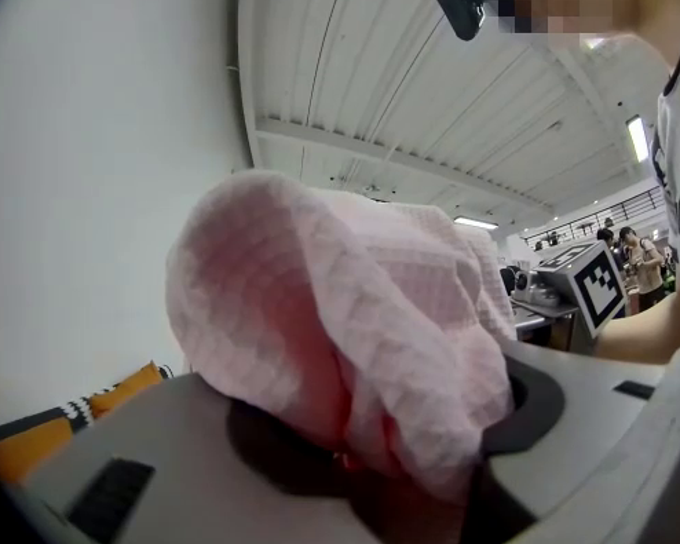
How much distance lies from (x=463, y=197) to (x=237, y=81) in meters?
3.493

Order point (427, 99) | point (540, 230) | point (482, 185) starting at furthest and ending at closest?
point (540, 230) → point (482, 185) → point (427, 99)

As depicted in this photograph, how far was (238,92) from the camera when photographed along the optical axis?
1410 millimetres

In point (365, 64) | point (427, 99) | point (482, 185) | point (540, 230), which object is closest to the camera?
point (365, 64)

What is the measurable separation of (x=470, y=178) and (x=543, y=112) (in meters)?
1.392

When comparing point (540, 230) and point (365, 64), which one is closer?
point (365, 64)

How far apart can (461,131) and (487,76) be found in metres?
0.720

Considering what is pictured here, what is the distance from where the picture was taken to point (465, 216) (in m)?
3.654

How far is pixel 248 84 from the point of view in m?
1.223

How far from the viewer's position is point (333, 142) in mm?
1946

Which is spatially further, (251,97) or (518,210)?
(518,210)

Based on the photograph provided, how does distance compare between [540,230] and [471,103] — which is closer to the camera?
[471,103]

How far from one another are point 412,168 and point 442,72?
120.5 cm

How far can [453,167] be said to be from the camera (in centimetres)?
233.2

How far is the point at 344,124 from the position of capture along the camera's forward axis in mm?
1818

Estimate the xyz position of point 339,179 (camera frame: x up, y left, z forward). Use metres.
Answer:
(1.343, 0.043, 2.871)

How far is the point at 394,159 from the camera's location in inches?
84.22

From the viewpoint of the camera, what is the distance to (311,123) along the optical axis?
1833mm

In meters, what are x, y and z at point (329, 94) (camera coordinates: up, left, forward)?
(1.540, 0.162, 1.457)

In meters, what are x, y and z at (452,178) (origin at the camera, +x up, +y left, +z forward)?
(1.270, -1.502, 2.360)

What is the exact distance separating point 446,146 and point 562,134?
4.908 feet

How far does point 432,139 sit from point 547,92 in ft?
4.300

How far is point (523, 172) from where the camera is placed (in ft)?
6.872
